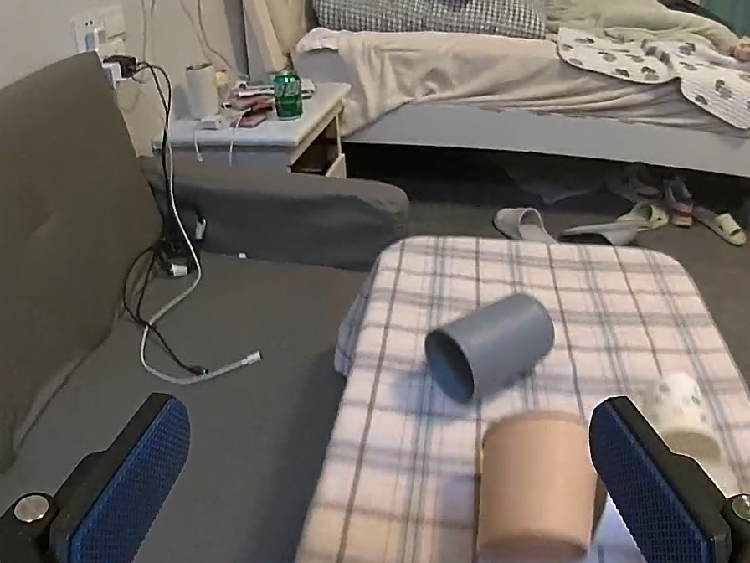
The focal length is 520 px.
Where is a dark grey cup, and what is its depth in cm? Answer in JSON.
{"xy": [492, 346], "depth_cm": 41.5}
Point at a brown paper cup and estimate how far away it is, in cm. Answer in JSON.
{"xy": [539, 478], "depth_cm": 28.8}
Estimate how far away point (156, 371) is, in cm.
74.1
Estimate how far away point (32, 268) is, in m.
0.669
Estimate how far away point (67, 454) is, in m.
0.596
